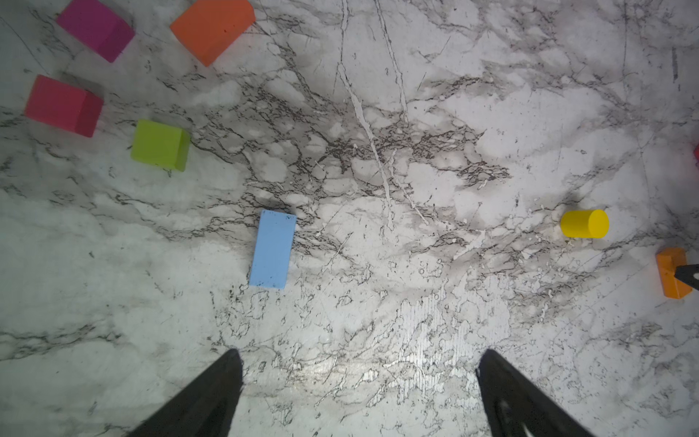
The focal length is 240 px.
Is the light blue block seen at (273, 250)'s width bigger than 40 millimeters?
no
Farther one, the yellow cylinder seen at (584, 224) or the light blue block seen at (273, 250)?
That would be the yellow cylinder.
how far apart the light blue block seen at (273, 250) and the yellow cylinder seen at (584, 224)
Looks like 12.9 inches.
